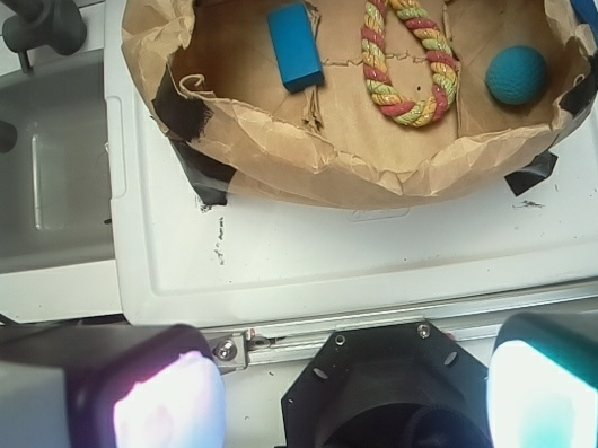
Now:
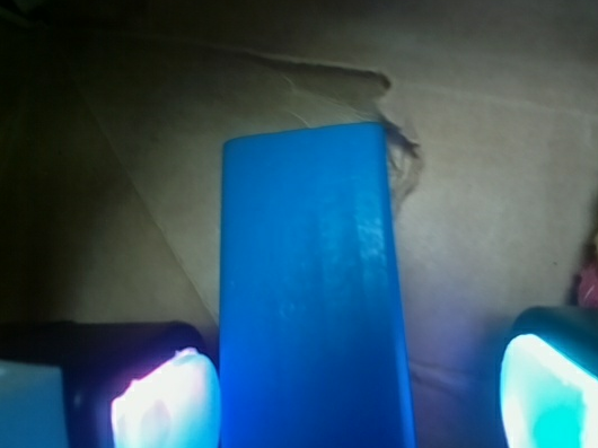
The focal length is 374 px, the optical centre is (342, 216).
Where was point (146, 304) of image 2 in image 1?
[258, 69]
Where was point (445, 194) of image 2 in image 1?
[329, 20]
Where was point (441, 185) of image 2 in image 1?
[327, 18]
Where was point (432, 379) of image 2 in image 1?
[337, 64]
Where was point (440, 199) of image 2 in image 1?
[328, 21]
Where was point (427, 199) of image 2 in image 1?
[324, 22]
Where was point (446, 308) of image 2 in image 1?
[336, 47]
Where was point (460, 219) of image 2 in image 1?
[334, 25]
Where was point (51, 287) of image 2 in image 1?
[229, 75]
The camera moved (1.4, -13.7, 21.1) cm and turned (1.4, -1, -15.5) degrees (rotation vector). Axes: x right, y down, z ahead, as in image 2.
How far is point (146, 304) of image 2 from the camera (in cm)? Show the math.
Match in image 1: (258, 69)
Lens distortion: small
Corrected for the turn = (258, 69) rotated by (-1.4, 1, 15.5) degrees = (306, 64)
Parallax in y = 64 - 304 = -240 px
Pixels from centre = 64 - 216 = -152 px
Depth = (focal length * move down - pixels from centre * move ahead) / parallax = (374 * (-13.7) - (-152) * 21.1) / (-240) = (-5123.8 - (-3207.2)) / (-240) = -1916.6 / (-240) = 8.0 cm
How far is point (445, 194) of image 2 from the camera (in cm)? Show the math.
Match in image 1: (329, 20)
Lens distortion: small
Corrected for the turn = (329, 20) rotated by (-1.4, 1, 15.5) degrees = (387, 36)
Parallax in y = 36 - 194 = -158 px
Pixels from centre = 36 - 216 = -180 px
Depth = (focal length * move down - pixels from centre * move ahead) / parallax = (374 * (-13.7) - (-180) * 21.1) / (-158) = (-5123.8 - (-3798)) / (-158) = -1325.8 / (-158) = 8.4 cm
